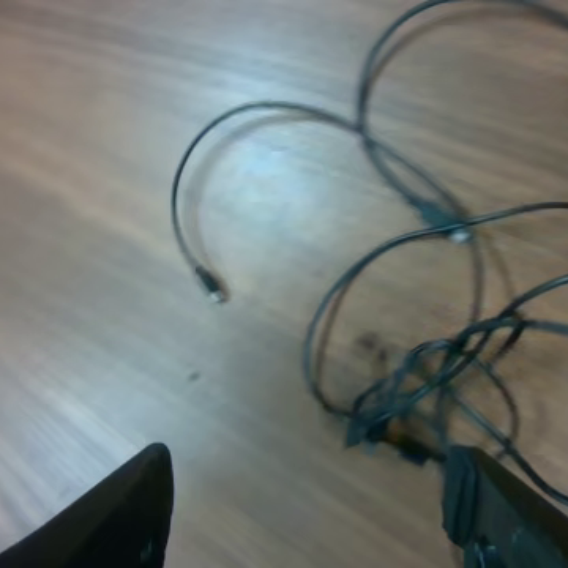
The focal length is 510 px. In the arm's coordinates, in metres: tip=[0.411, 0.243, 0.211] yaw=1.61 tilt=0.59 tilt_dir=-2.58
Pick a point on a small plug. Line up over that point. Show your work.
Small plug: pixel (212, 283)
Where the gripper would land: (437, 369)
Error right in the picture ≈ -0.154 m
Error up in the picture ≈ 0.054 m
Picture right, in the arm's axes = (cos(yaw), sin(yaw)) = (cos(1.61), sin(1.61)) = (-0.039, 0.999)
Picture up, in the arm's axes = (-sin(yaw), cos(yaw)) = (-0.999, -0.039)
Move = error right · picture right + error up · picture up = -0.154 · (-0.039, 0.999) + 0.054 · (-0.999, -0.039) = (-0.048, -0.156) m
Target = tip + move = (0.411, 0.243) + (-0.048, -0.156) = (0.363, 0.087) m
Length of the move = √((-0.048)² + (-0.156)²) = 0.163 m
Lined up already (within 0.02 m)? 0.163 ≥ 0.02, so no
